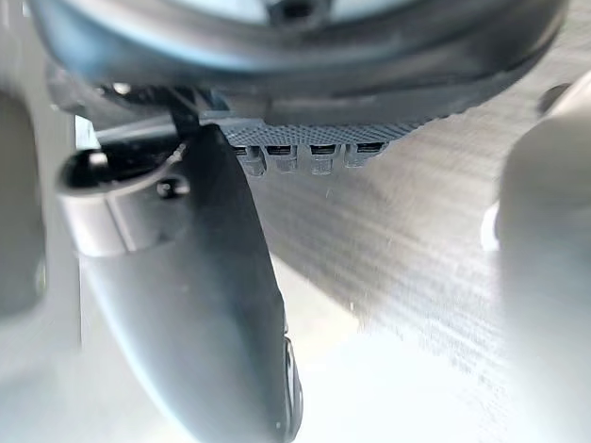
point (223, 26) z-depth = 4 centimeters
point (469, 307) z distance from camera = 54 centimeters
point (161, 199) z distance from camera = 5 centimeters
depth at point (401, 173) = 61 centimeters
depth reading for point (335, 246) = 75 centimeters
point (443, 209) vs point (351, 189) nearer = point (443, 209)
